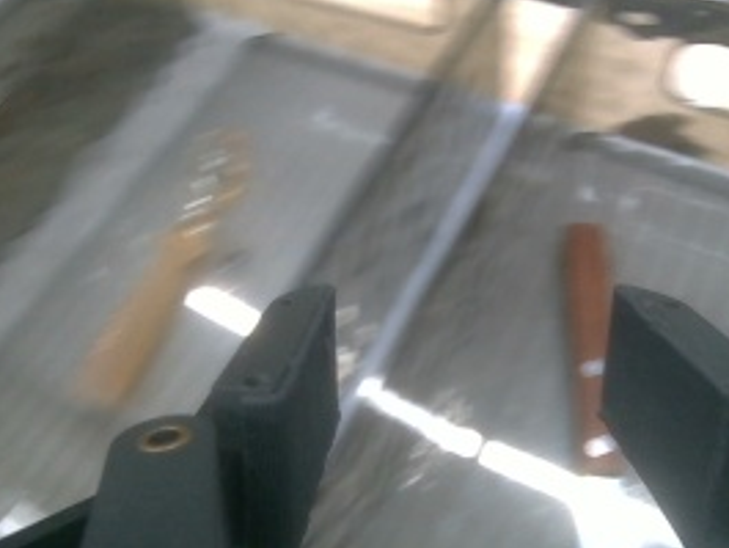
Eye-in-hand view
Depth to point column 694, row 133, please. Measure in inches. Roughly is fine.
9 inches.
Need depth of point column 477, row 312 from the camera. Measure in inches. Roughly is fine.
9 inches.
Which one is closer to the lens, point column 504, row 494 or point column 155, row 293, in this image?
Point column 504, row 494.
